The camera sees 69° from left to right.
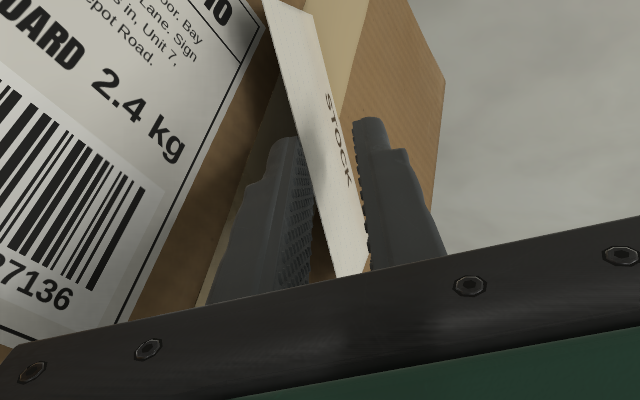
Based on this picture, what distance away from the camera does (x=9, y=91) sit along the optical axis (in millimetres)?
115

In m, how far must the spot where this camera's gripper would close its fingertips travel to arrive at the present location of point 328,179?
0.02

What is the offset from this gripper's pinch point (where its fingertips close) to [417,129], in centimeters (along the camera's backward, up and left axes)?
(-16.2, 3.5, -6.7)

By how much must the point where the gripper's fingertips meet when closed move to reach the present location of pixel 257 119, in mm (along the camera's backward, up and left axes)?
(-8, 16, 31)

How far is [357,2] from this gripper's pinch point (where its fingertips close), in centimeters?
14.1

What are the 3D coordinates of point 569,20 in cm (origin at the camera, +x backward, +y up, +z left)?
(-57.1, 21.9, -30.4)

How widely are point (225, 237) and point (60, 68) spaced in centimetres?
7.5

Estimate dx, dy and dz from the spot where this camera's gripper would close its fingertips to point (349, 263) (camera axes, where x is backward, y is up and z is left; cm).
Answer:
(-2.6, -4.6, -0.8)

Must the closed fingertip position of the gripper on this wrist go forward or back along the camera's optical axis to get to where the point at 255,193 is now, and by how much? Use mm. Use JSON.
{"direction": "back", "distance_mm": 43}

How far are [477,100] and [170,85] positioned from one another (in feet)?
2.10

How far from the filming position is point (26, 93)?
0.12 m

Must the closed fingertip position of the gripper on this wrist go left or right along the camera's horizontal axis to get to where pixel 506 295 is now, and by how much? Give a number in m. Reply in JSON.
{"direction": "right", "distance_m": 0.021}

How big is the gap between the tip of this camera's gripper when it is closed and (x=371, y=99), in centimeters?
11.4

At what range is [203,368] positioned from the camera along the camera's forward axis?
6.7 cm

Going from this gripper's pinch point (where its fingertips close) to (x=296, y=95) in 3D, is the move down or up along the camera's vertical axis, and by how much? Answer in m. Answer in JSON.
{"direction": "up", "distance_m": 0.024}

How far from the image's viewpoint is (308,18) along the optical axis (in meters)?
0.23

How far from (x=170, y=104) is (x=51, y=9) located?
0.04 metres

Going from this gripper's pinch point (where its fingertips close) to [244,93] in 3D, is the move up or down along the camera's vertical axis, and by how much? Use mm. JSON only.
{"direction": "up", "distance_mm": 25}

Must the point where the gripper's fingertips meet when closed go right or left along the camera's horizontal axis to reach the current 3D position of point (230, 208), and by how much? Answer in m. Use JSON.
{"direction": "left", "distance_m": 0.038}

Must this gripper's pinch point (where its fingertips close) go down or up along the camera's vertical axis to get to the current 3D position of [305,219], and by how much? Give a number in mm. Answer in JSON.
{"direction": "down", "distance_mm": 24}
